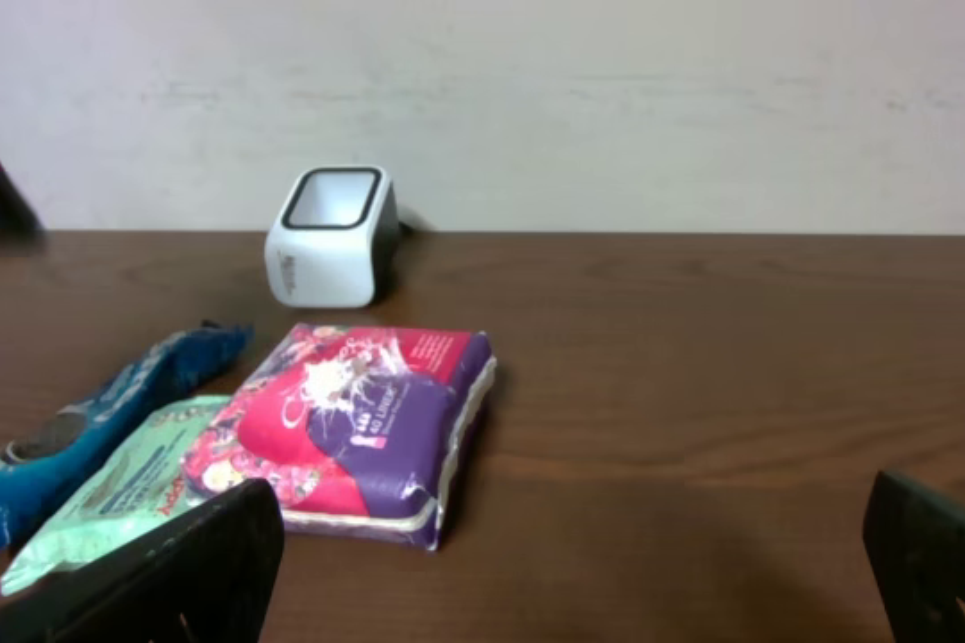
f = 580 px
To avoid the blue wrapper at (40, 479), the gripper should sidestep right.
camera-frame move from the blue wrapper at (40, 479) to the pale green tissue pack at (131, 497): 6.2 cm to the right, 0.3 cm down and 2.1 cm back
